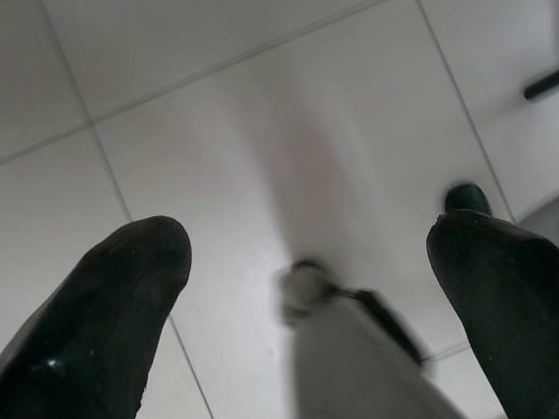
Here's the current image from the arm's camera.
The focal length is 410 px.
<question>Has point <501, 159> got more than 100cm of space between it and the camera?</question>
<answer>no</answer>
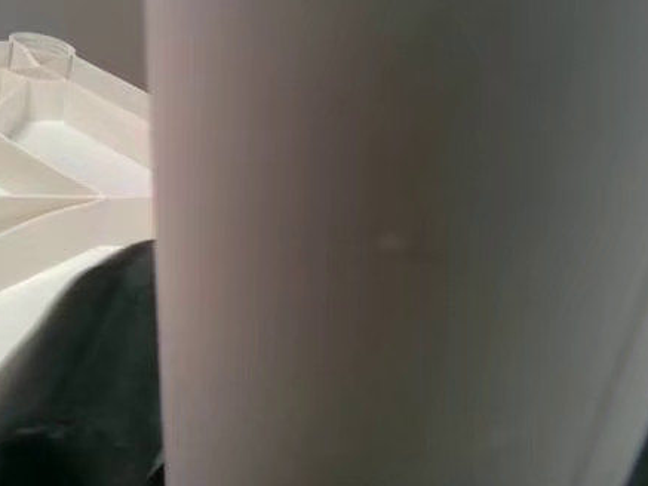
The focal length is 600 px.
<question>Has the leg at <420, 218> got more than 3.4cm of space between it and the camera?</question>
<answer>yes</answer>
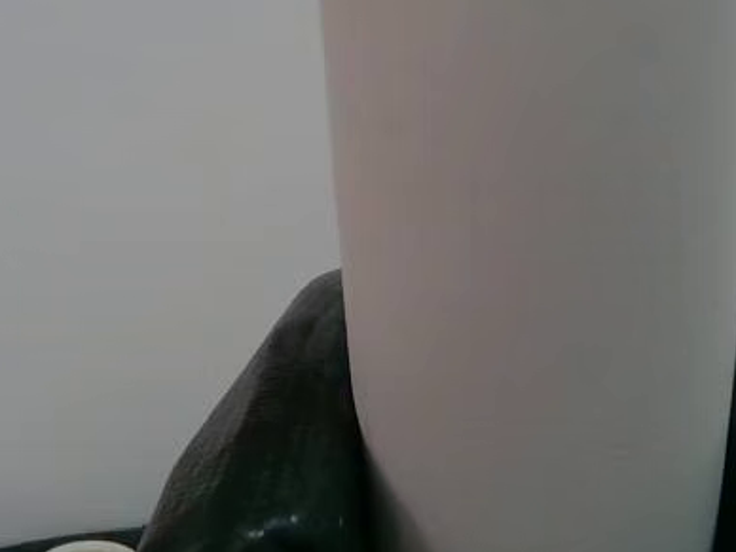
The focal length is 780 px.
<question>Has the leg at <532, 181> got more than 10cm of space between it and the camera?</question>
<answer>no</answer>
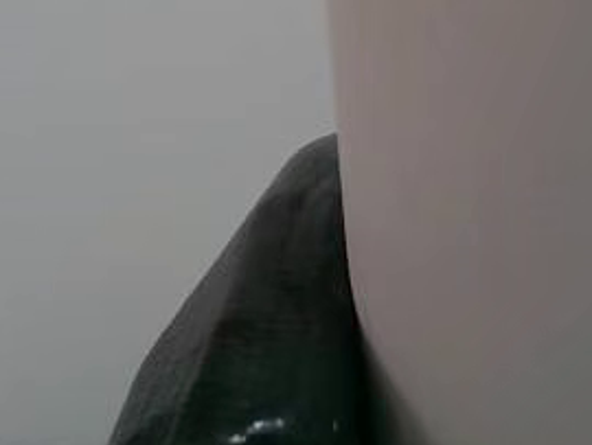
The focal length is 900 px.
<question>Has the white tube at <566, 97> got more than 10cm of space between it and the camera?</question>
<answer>no</answer>
